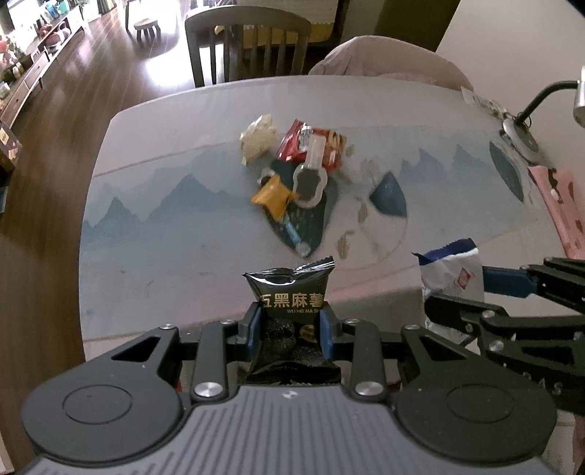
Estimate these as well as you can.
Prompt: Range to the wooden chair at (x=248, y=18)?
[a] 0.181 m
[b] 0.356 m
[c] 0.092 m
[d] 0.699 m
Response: [d]

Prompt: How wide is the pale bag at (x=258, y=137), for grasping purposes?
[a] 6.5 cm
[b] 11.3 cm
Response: [a]

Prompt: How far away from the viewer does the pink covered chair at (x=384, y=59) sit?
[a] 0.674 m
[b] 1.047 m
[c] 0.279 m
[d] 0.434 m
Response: [a]

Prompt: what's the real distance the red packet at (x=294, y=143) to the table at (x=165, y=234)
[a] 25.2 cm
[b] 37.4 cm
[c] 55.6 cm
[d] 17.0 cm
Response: [a]

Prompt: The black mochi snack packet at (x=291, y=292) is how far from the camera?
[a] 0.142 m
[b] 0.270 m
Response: [a]

